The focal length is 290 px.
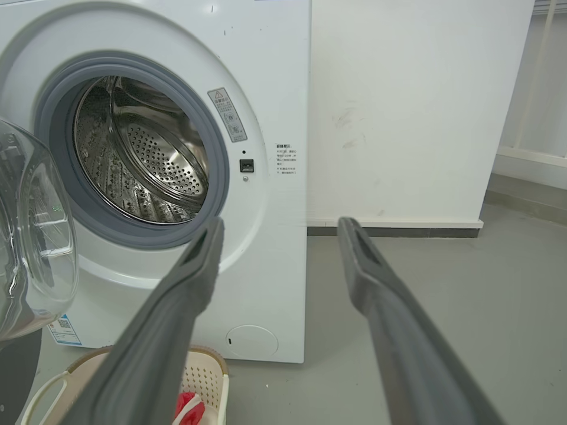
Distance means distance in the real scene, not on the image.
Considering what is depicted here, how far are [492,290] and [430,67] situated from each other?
0.709 metres

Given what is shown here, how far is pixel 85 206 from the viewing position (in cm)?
55.1

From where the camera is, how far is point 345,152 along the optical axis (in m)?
1.026

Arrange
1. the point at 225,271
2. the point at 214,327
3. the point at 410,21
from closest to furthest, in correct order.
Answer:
1. the point at 225,271
2. the point at 214,327
3. the point at 410,21

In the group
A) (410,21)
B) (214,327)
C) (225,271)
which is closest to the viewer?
(225,271)

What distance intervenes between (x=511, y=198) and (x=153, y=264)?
1.559 m

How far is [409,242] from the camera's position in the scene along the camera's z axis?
45.16 inches

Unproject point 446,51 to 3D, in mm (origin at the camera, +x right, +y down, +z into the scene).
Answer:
(488, -484, 871)

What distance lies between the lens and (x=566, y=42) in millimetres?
1162

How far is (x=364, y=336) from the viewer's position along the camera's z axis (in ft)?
2.491

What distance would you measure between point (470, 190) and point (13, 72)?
1.285 meters

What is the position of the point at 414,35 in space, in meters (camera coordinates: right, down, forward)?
(0.386, -0.525, 0.856)

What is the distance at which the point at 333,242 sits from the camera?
1.142 m

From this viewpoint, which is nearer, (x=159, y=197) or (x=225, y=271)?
(x=225, y=271)

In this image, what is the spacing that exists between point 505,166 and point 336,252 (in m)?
1.077

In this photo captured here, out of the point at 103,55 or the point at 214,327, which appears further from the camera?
the point at 214,327

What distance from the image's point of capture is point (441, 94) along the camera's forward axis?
926 mm

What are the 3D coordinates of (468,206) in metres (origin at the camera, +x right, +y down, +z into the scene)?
(0.684, -0.023, 1.097)

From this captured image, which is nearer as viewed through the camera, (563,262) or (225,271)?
(225,271)

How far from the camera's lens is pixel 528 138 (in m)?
1.363

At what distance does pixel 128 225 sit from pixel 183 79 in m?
0.323

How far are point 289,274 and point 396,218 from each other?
2.400 feet

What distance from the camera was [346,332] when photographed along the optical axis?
0.774 meters
